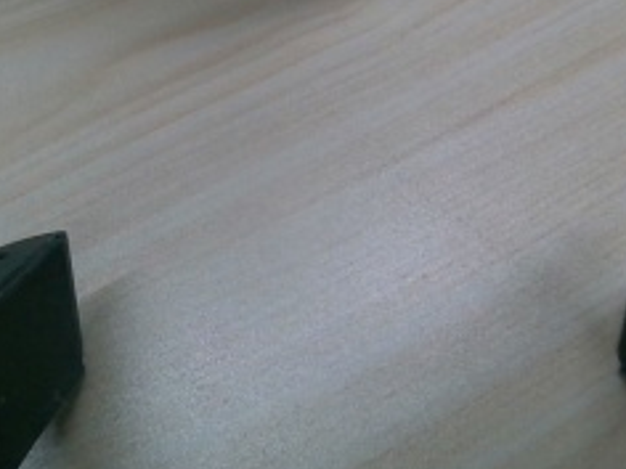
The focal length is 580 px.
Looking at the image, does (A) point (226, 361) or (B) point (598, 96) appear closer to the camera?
(A) point (226, 361)

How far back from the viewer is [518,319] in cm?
10.7

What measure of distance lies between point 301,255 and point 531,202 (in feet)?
0.16

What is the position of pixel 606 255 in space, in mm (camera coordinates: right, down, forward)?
(57, 4, 113)

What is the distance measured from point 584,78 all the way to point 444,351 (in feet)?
0.24

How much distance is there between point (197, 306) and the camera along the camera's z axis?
0.347ft

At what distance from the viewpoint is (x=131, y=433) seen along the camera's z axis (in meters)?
0.10

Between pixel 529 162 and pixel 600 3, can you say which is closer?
pixel 529 162

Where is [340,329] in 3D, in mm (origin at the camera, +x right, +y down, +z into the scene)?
(5, 17, 105)

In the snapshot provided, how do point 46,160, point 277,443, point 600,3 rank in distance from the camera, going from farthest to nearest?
1. point 600,3
2. point 46,160
3. point 277,443

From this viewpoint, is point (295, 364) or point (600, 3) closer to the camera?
point (295, 364)

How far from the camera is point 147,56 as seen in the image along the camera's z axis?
130 millimetres

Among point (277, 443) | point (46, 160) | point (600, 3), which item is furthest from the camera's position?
point (600, 3)

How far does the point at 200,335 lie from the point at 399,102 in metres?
0.07

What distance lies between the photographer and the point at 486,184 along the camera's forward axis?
119 mm

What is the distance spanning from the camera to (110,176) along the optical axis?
0.12m

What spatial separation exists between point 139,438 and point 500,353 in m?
0.06

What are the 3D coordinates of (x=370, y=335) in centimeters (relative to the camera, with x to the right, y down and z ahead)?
(1.0, 1.8, 10.5)

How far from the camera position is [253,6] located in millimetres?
138

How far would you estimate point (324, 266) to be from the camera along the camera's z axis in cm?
11.0

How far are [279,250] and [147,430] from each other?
0.04 m

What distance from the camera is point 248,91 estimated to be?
0.13 m
